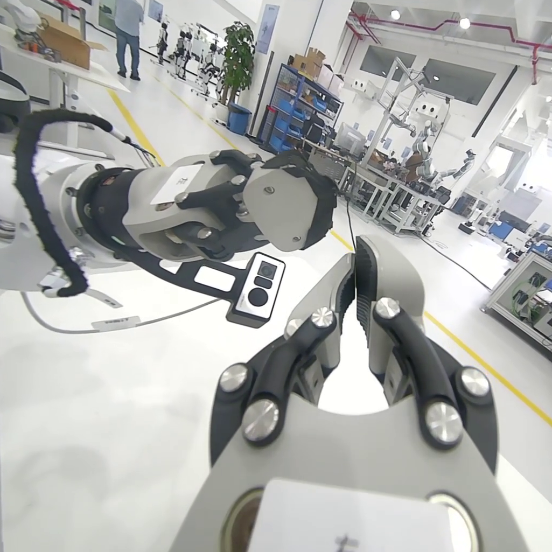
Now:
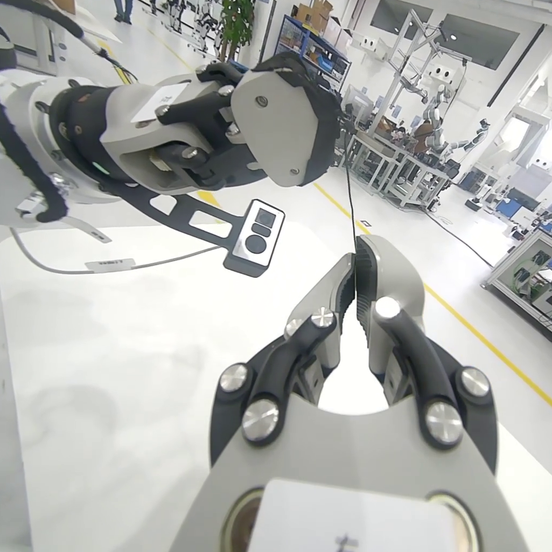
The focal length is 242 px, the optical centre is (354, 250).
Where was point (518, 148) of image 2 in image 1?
[504, 174]
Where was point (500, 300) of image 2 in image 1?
[501, 324]
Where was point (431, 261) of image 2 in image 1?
[429, 286]
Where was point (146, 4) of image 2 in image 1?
[154, 55]
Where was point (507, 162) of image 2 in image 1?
[495, 187]
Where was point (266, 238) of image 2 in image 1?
[268, 290]
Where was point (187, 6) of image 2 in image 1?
[191, 57]
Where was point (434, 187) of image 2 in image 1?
[427, 212]
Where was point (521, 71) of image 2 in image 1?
[500, 106]
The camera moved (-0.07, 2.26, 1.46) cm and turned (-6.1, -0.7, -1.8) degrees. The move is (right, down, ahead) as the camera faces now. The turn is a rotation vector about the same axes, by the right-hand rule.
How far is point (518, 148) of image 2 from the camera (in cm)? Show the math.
In image 1: (504, 174)
Lens distortion: small
Without the rotation = (504, 174) rotated by (6.1, 0.7, 1.8) degrees = (517, 149)
Parallax in x = 517 - 518 = -1 px, too small to triangulate
Depth: about 590.9 cm
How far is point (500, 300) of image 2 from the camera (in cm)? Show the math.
In image 1: (501, 324)
Lens distortion: small
Without the rotation = (501, 324) rotated by (6.1, 0.7, 1.8) degrees = (499, 302)
Parallax in y = 302 - 300 = 2 px, too small to triangulate
Depth: about 302.4 cm
